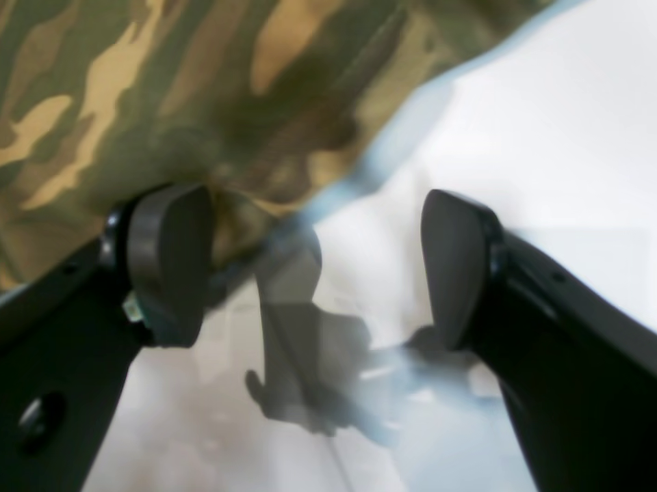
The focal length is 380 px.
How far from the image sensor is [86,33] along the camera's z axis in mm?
144

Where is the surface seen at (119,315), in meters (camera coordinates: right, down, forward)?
(-0.044, 0.015, 0.077)

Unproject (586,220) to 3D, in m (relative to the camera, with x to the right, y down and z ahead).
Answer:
(0.074, -0.007, 0.111)

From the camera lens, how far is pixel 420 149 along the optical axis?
121 mm

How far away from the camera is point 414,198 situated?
12.4 centimetres

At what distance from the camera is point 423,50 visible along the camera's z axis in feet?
0.361

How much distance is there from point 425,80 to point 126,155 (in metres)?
0.105

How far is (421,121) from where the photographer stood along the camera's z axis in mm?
119

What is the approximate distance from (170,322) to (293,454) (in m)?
0.110

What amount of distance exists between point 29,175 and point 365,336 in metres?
0.156

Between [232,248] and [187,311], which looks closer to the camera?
[187,311]

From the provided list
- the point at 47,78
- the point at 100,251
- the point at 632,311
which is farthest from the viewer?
the point at 47,78

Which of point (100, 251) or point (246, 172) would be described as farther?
point (246, 172)

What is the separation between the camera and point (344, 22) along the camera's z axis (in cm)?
10.7

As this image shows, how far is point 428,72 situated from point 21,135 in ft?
0.559

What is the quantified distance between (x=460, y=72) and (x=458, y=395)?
4.15 inches

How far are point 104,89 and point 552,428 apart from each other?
171mm

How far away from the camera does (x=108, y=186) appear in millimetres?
138

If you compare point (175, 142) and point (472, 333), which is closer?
point (472, 333)

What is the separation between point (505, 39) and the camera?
0.354 feet

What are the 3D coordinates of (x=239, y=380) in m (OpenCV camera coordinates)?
(-0.039, 0.059, 0.164)

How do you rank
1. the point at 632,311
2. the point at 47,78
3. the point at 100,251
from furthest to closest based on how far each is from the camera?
the point at 47,78
the point at 632,311
the point at 100,251

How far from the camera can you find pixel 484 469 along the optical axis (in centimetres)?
13.3
